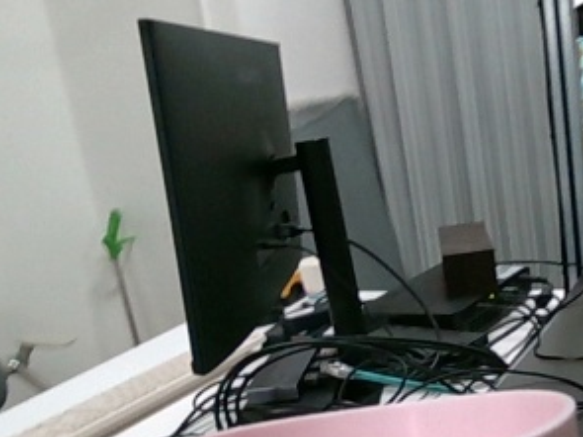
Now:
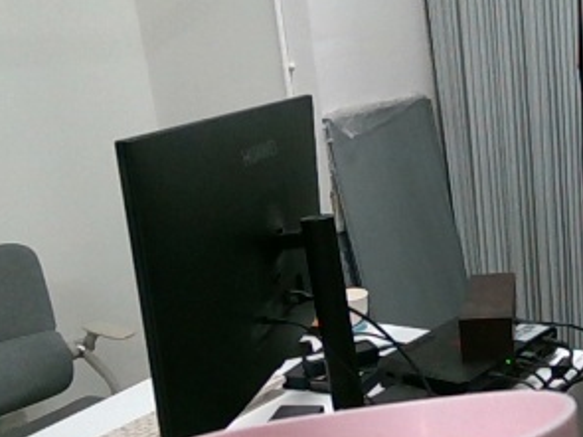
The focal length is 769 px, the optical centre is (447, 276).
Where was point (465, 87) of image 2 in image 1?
[392, 82]
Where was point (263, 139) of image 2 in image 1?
[251, 63]
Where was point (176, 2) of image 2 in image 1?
[93, 6]
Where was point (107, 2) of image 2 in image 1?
[18, 9]
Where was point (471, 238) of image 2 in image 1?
[407, 232]
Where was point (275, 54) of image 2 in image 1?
hidden
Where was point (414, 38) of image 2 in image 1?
[337, 37]
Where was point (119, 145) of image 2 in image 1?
[143, 24]
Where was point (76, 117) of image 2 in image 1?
out of view
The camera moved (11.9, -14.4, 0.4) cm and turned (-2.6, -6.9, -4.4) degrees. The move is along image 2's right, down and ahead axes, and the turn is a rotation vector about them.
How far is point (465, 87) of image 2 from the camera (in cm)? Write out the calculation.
Match in image 1: (392, 82)
Lens distortion: small
Corrected for the turn = (392, 82) rotated by (2.6, 6.9, 4.4) degrees = (501, 44)
Shift in y = 44 − 87 = -43 px
Pixels from centre = 44 − 276 = -232 px
Depth = (focal length × move down − pixels from centre × move ahead) / shift = (769 × (-14.4) − (-232) × 0.4) / (-43) = (-11073.6 − (-92.8)) / (-43) = -10980.8 / (-43) = 255.4 cm
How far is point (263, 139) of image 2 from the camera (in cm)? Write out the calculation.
Match in image 1: (251, 63)
Lens distortion: small
Corrected for the turn = (251, 63) rotated by (2.6, 6.9, 4.4) degrees = (363, 19)
Shift in y = 19 − 139 = -120 px
Pixels from centre = 19 − 276 = -257 px
Depth = (focal length × move down − pixels from centre × move ahead) / shift = (769 × (-14.4) − (-257) × 0.4) / (-120) = (-11073.6 − (-102.8)) / (-120) = -10970.8 / (-120) = 91.4 cm
